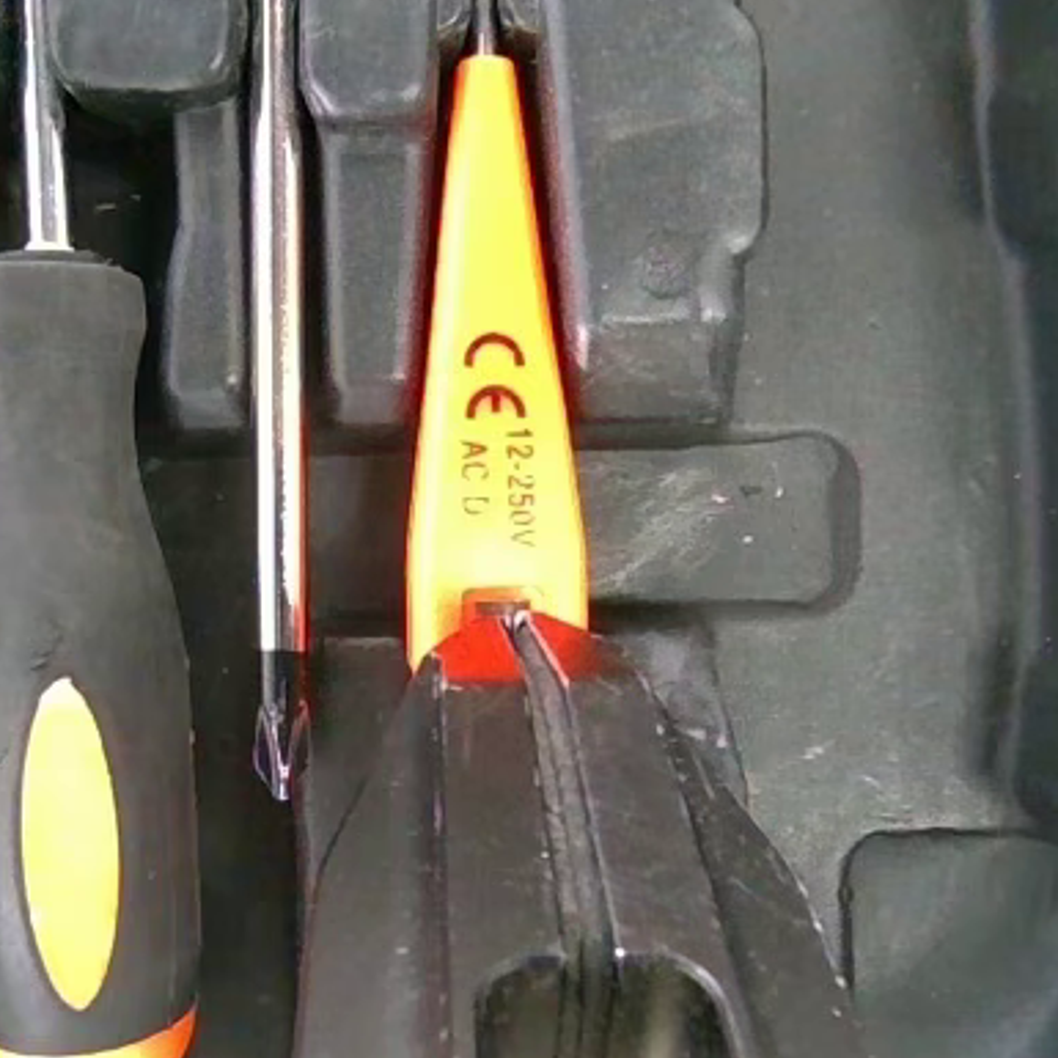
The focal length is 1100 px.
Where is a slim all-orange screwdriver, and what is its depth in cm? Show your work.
Position in the image: (485, 372)
Edges: (497, 56), (497, 597)
Apparent span = 597 − 56 = 541 px
Real span ≈ 5.0 cm
Depth = focal length × real span / apparent span = 1100 × 5.0 / 541 = 10.2 cm
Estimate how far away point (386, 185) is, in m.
0.099
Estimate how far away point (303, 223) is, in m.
0.101
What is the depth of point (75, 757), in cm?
9.6
